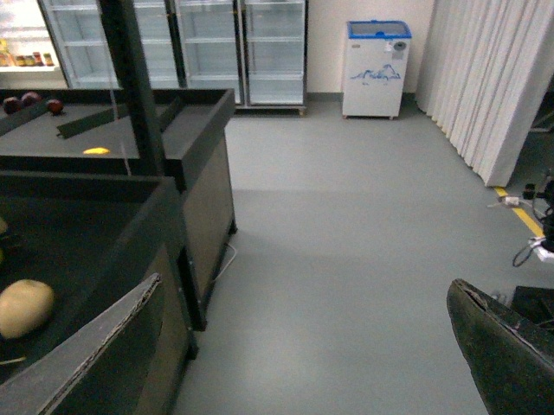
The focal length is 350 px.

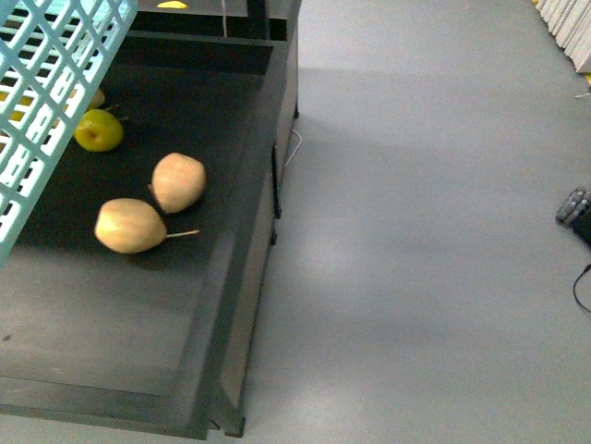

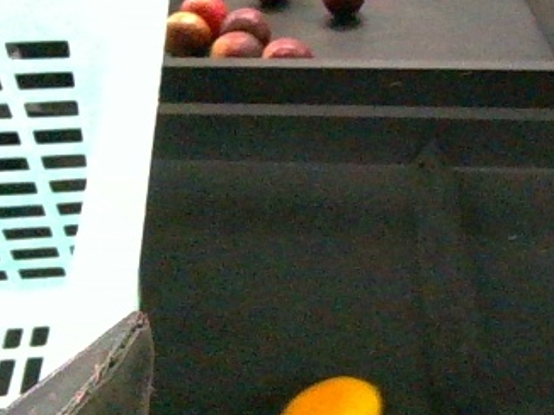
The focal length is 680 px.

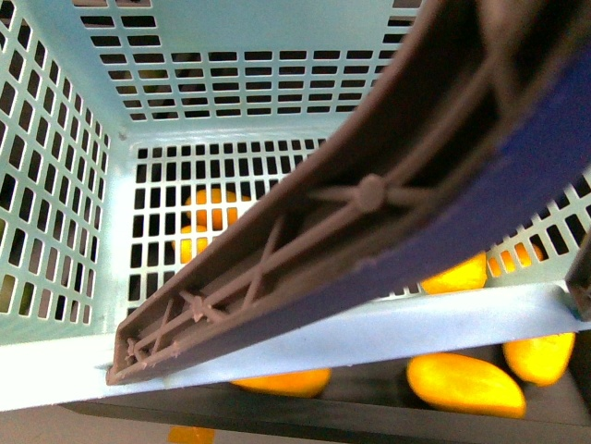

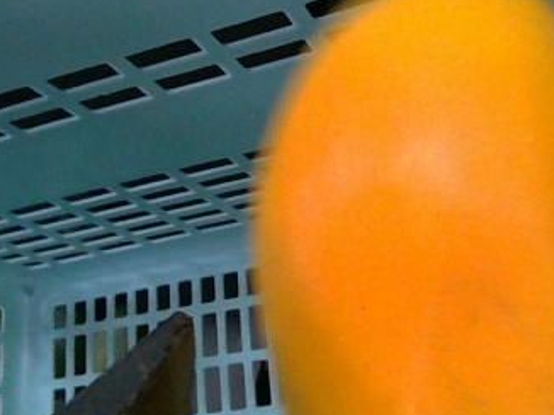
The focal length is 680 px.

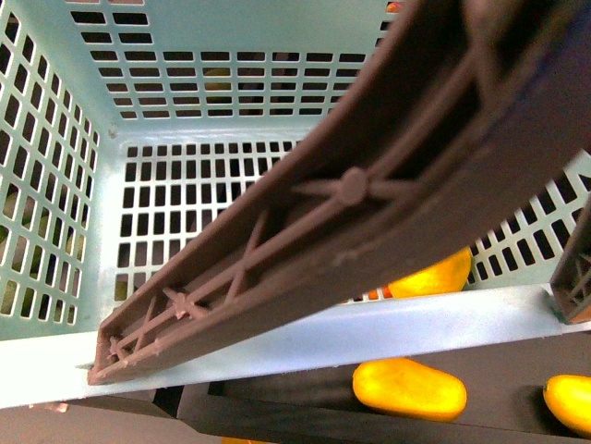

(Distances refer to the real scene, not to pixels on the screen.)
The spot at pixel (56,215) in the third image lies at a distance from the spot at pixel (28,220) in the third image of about 1.5 centimetres.
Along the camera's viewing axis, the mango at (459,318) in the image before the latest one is 8.7 centimetres out.
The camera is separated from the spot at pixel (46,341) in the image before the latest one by 39.3 centimetres.
